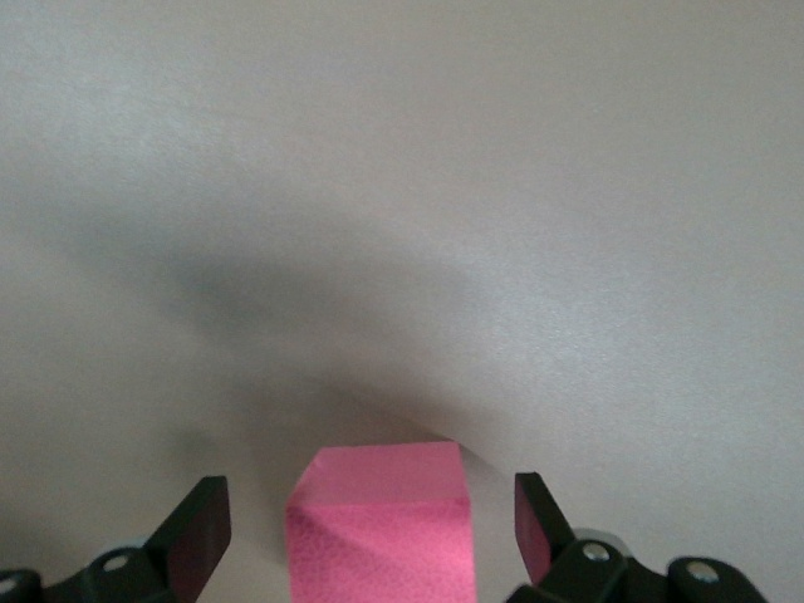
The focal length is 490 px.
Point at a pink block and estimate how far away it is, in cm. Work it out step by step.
Position in the image: (381, 528)
Edge pixels: (285, 522), (471, 522)
Apparent size = 471 - 285 = 186 px
Actual size: about 5.8 cm
Distance from the camera = focal length * actual size / apparent size = 490 * 5.8 / 186 = 15.3 cm
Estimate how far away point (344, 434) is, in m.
0.214
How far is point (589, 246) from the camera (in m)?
0.210
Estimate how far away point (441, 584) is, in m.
0.150
